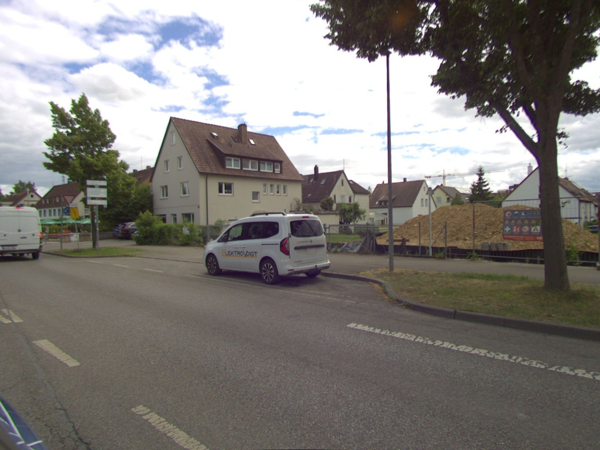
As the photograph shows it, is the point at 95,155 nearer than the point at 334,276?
No

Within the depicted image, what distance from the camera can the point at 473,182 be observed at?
7103 cm

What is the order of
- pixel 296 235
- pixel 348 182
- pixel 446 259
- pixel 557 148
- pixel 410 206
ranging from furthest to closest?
1. pixel 410 206
2. pixel 348 182
3. pixel 446 259
4. pixel 296 235
5. pixel 557 148

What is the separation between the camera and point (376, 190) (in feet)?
245

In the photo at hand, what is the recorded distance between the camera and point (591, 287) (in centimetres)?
656

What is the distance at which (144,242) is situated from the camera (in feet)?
91.1

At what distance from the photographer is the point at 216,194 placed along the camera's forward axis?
123 feet

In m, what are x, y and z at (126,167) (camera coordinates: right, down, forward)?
(-11.43, -3.70, 24.77)

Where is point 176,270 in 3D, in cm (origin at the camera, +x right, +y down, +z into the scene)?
(-443, 157, 1346)

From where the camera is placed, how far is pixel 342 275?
34.5 feet

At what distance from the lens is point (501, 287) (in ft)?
24.3

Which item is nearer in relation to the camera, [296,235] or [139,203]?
[296,235]

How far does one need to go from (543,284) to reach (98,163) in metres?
22.6

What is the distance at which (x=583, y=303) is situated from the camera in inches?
236

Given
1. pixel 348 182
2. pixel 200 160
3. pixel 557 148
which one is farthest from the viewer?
pixel 348 182

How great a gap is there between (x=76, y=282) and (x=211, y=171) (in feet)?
89.4

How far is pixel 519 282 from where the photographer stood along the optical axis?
794 centimetres

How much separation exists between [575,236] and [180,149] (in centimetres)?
3712

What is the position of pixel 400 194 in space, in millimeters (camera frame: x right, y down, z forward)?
(18739, -5459, 69754)

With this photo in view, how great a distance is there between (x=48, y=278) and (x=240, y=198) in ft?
92.9

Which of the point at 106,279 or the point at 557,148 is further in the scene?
the point at 106,279

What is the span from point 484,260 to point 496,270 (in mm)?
2346

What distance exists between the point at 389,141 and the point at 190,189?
30.3 metres
